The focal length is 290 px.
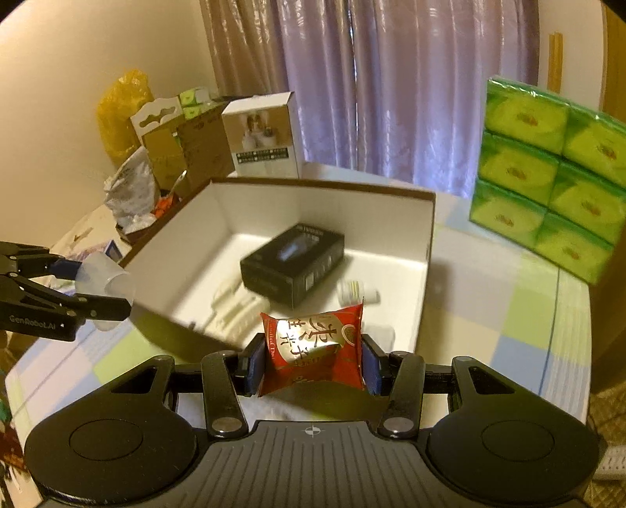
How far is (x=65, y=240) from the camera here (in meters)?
1.206

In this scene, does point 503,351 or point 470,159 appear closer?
point 503,351

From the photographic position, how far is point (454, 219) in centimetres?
46.4

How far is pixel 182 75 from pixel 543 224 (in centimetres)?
205.5

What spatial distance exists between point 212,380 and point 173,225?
36.3 cm

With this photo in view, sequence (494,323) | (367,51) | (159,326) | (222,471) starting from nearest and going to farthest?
(222,471), (159,326), (494,323), (367,51)

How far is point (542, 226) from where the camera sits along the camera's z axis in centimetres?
34.6

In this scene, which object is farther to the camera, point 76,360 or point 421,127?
point 421,127

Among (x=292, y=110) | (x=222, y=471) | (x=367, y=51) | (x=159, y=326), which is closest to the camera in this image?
(x=222, y=471)

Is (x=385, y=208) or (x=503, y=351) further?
(x=385, y=208)

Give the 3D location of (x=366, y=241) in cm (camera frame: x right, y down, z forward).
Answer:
(7.7, -4.1, 40.9)

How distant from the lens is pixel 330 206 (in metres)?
0.390

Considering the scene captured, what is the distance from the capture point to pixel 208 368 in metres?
0.084

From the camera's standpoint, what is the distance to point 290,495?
3.8 centimetres

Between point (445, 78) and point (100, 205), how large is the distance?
6.487ft

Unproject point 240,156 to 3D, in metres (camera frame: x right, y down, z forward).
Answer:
(-0.148, -0.236, 0.561)

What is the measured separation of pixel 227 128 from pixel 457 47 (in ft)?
3.404

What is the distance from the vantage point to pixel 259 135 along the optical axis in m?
0.524

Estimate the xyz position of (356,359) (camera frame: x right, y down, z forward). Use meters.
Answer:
(0.020, 0.040, 0.126)

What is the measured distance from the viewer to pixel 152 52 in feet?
3.996

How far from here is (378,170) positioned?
1.486 metres

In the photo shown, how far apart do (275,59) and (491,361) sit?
162.3 cm

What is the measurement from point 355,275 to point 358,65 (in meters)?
1.195
